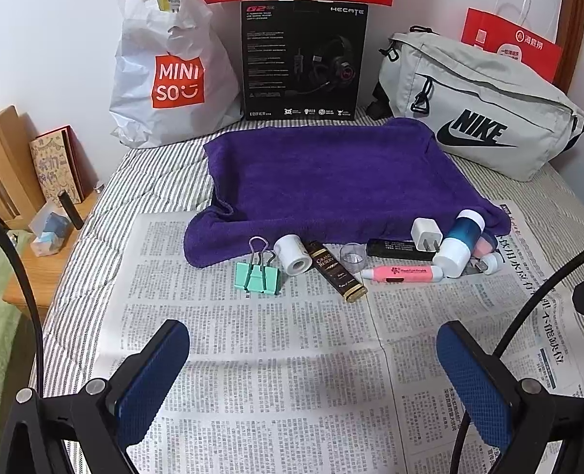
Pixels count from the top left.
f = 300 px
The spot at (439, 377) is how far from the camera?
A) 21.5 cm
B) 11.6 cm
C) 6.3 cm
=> A
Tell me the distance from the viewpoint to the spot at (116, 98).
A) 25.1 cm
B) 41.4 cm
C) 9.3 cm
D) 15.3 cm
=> B
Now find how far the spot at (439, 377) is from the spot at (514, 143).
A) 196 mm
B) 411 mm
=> B
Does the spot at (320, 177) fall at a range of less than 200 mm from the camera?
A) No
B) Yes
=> A
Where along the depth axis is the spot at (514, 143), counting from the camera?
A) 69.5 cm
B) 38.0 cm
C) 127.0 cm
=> B
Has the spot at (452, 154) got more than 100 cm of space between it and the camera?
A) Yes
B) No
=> B
